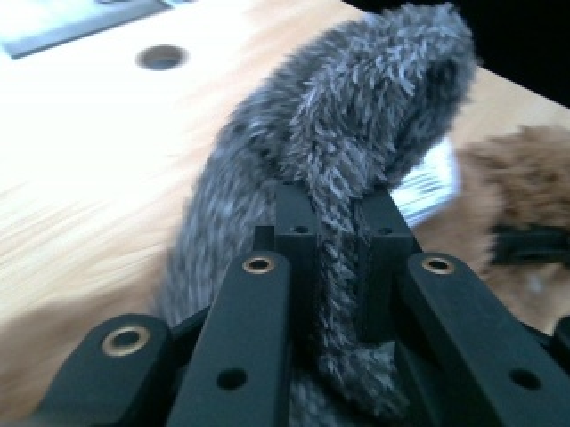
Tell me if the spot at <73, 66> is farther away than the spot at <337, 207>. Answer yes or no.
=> yes
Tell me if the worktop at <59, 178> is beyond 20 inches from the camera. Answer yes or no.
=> no
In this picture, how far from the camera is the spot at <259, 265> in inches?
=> 3 inches
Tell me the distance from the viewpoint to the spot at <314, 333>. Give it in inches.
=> 4 inches
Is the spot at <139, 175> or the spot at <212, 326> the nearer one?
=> the spot at <212, 326>
